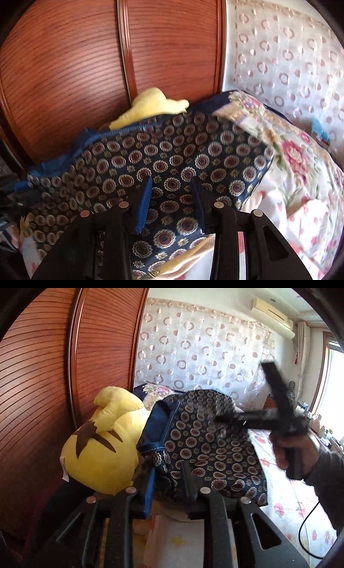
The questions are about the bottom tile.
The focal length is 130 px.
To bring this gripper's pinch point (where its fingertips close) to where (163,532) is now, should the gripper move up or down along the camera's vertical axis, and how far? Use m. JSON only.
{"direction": "down", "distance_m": 0.073}

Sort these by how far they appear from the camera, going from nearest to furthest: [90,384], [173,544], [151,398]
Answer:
1. [173,544]
2. [90,384]
3. [151,398]

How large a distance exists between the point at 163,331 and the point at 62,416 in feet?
5.814

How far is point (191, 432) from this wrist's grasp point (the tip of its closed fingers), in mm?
65

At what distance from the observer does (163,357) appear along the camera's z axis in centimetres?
171.4

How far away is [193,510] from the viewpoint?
0.064 m

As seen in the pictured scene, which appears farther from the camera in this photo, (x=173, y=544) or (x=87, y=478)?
(x=87, y=478)

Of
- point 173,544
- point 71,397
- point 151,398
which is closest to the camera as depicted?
point 173,544

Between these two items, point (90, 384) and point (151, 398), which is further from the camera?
point (151, 398)

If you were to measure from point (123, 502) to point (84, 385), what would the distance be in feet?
2.230

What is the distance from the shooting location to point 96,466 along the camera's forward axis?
0.274m

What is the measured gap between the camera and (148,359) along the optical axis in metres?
1.749

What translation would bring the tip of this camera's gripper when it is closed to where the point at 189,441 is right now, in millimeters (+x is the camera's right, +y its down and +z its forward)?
(26, -25, 37)

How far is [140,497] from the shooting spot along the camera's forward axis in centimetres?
7.2

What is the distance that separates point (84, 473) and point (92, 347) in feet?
1.960

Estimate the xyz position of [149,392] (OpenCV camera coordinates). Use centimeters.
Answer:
(-16.8, -34.7, 109.0)

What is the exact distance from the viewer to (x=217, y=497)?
2.68 inches

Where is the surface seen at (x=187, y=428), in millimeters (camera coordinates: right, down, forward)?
(24, -7, 177)

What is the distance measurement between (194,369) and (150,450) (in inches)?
76.14

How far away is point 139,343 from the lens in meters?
1.619

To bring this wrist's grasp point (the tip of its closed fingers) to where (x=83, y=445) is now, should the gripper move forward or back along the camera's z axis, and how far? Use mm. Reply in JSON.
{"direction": "forward", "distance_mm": 139}

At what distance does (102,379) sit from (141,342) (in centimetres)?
138.4

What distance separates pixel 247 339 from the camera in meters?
1.335

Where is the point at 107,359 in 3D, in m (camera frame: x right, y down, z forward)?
(-0.377, -0.445, 0.652)

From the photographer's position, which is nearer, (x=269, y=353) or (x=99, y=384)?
(x=99, y=384)

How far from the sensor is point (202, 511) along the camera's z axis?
0.064m

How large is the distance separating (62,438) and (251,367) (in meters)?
2.289
